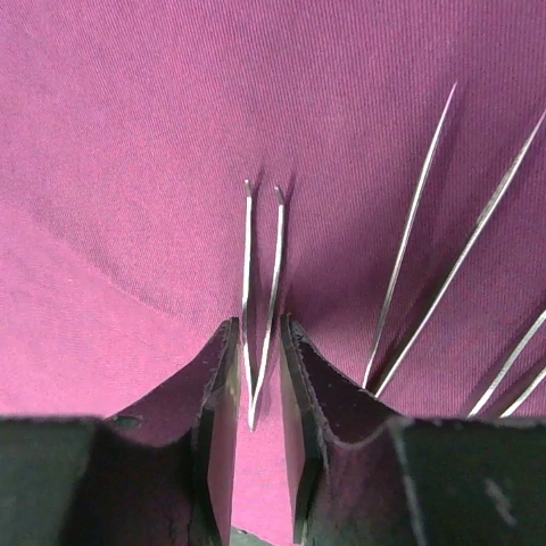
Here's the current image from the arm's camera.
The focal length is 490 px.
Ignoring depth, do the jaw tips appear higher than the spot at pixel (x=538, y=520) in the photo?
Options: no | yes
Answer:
yes
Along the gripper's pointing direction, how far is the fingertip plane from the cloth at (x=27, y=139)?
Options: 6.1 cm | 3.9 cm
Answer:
3.9 cm
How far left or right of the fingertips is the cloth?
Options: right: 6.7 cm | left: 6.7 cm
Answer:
left: 6.7 cm
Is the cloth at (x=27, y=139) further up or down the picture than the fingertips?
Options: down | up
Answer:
up
